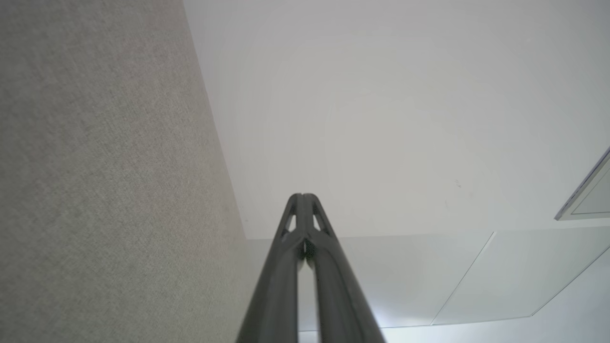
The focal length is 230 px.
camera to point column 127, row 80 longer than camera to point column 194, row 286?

no

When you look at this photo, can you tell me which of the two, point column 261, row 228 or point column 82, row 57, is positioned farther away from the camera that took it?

point column 261, row 228

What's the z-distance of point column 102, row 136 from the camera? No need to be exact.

16 cm

